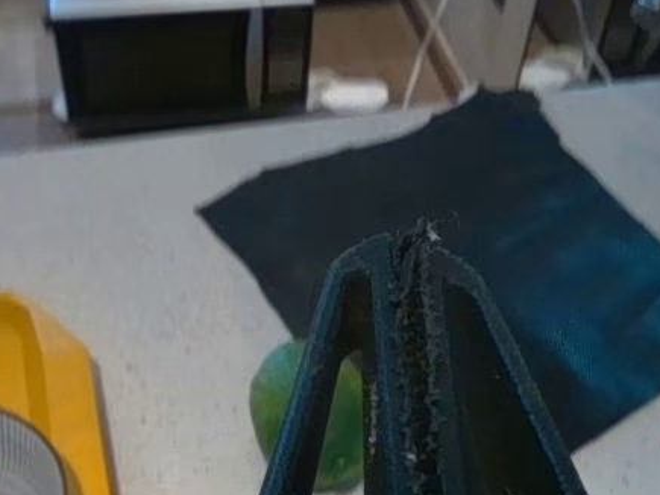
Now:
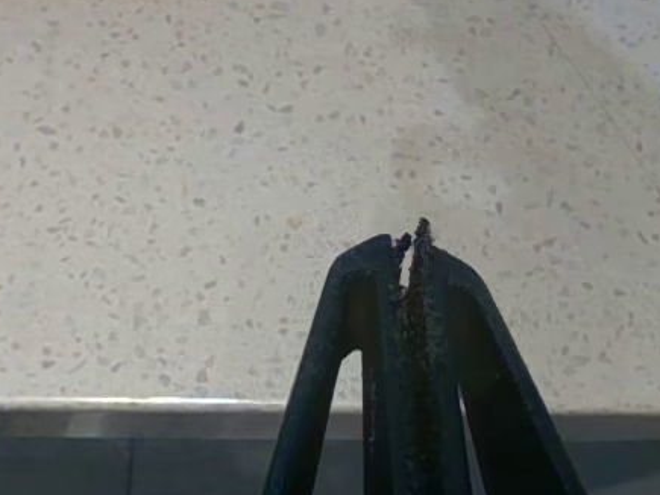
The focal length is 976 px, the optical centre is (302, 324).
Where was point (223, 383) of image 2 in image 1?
out of view
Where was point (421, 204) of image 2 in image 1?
out of view
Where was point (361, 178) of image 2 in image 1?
out of view
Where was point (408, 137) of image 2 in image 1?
out of view
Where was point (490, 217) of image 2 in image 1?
out of view
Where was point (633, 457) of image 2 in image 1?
out of view
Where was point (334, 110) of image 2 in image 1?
out of view
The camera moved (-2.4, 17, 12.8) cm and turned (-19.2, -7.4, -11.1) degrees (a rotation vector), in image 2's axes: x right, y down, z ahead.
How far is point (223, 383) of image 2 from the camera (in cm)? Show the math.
In image 1: out of view, so can't triangulate
Depth ≈ 28.7 cm
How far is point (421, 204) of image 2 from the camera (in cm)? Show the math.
In image 1: out of view, so can't triangulate
Depth ≈ 30.9 cm
